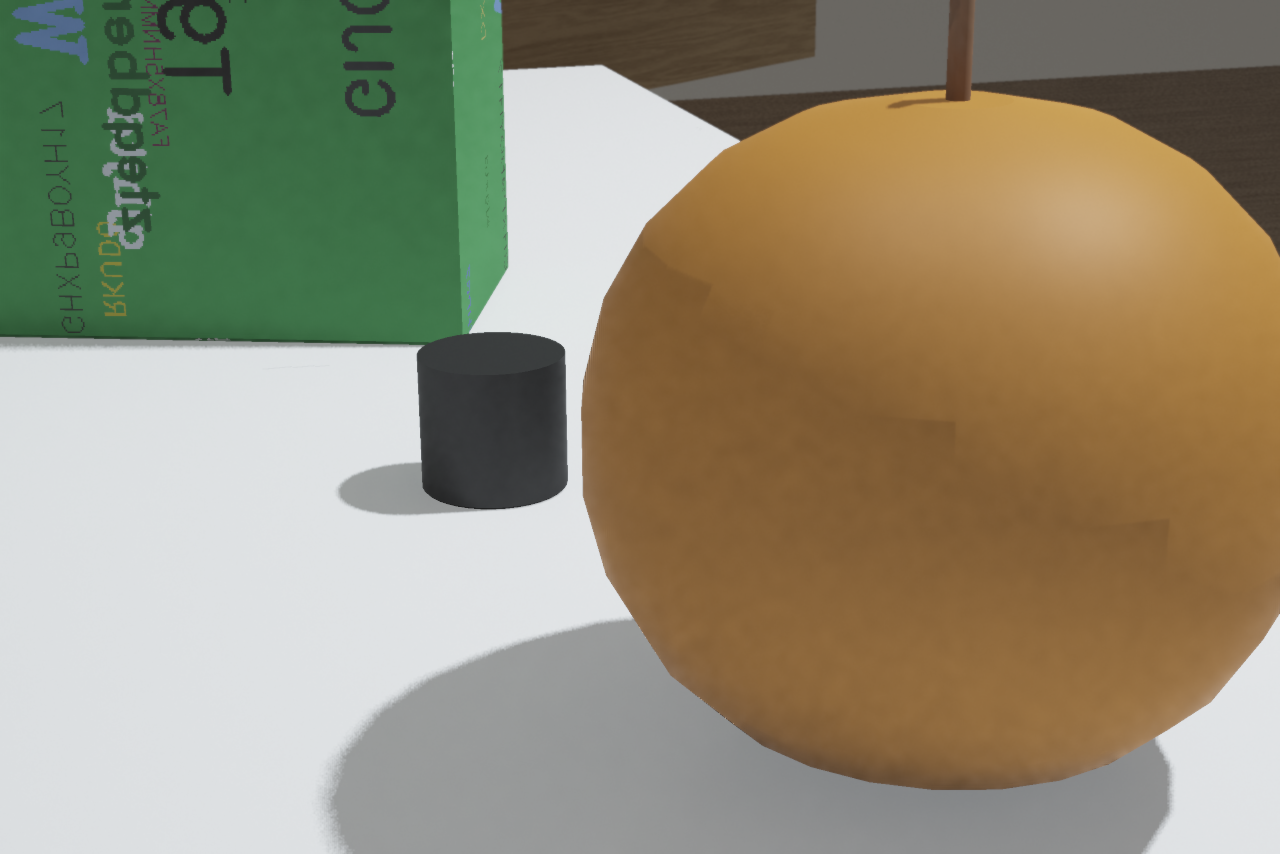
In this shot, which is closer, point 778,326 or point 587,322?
point 778,326

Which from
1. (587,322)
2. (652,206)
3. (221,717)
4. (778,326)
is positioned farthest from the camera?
(652,206)

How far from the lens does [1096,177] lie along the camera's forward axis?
7.31 inches

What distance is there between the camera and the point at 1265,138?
4496 millimetres

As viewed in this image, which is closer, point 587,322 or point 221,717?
point 221,717

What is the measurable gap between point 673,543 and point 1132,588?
42mm

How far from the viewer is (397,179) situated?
0.359 m

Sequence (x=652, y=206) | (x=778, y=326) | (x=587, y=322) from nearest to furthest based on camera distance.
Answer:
1. (x=778, y=326)
2. (x=587, y=322)
3. (x=652, y=206)

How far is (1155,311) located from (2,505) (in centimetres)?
18.3

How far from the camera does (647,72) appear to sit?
16.941 ft

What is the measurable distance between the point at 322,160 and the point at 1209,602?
21.7cm

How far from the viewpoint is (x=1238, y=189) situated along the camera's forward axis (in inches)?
157.21

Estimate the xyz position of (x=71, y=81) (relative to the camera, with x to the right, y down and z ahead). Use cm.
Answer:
(-10.2, -6.2, 35.8)

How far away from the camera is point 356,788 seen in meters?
0.213

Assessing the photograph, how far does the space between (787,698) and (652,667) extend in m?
0.052

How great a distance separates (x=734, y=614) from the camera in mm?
186

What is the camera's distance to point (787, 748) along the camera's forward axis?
0.200 m

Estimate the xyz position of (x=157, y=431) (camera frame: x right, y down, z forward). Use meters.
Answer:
(-0.079, 0.001, 0.324)

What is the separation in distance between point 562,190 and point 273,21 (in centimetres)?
15.2

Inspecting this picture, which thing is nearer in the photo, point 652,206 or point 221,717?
point 221,717

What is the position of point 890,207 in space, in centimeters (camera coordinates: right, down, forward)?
(2.3, -2.0, 18.2)

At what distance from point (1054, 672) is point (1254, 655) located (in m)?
0.072

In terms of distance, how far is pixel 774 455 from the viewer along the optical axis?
0.180m
